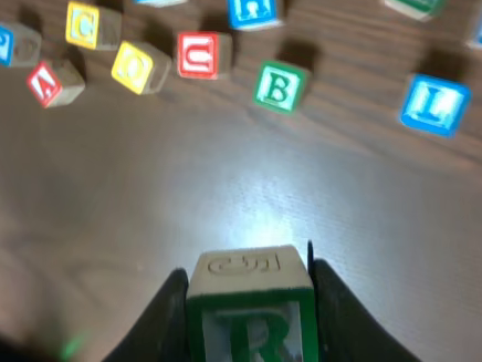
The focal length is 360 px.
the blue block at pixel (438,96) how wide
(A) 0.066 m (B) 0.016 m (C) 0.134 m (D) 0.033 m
(D)
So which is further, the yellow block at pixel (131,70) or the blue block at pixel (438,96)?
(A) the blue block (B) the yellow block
(B)
